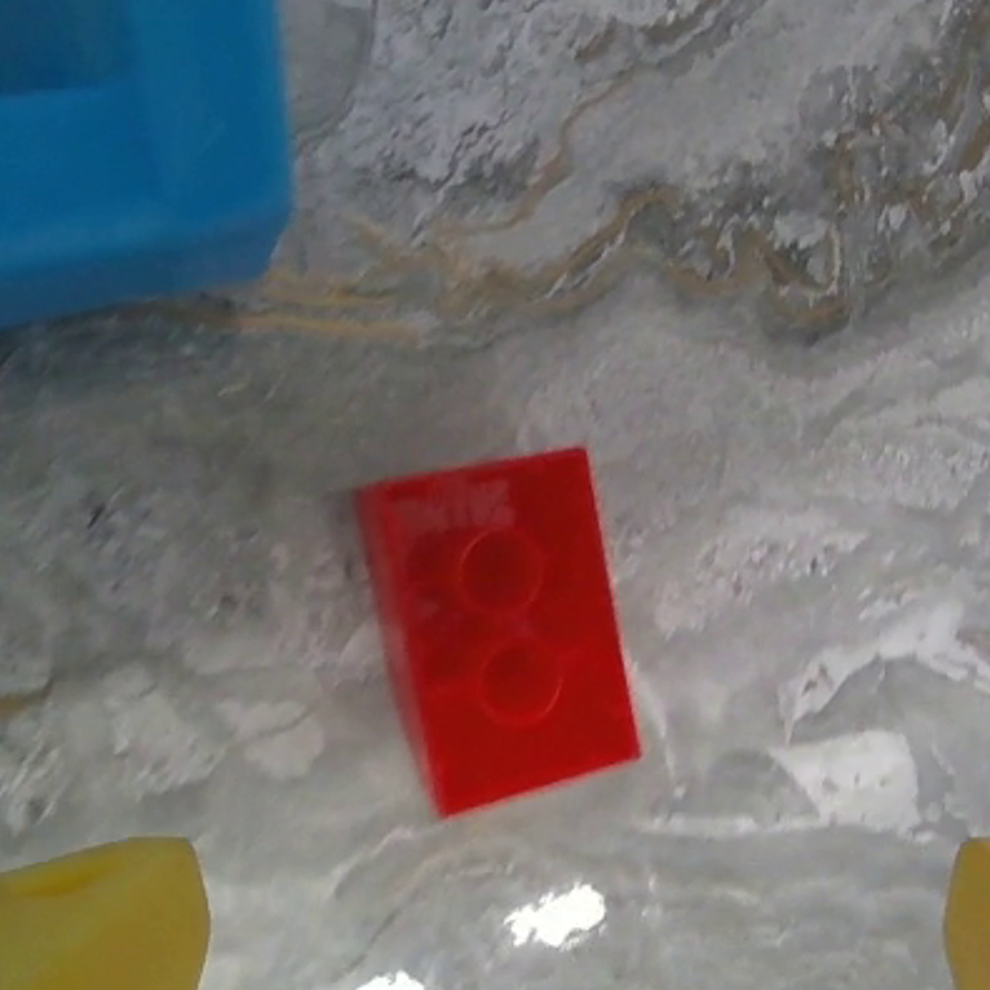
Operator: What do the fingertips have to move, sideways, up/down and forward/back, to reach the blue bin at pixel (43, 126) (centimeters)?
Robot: left: 4.7 centimetres, up: 6.6 centimetres, forward: 2.3 centimetres
